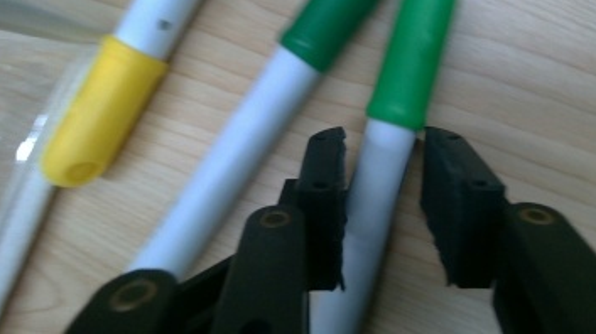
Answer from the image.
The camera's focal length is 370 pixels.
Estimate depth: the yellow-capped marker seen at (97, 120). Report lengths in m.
0.106 metres from the camera.
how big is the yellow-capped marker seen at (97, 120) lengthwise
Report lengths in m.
It measures roughly 0.046 metres.
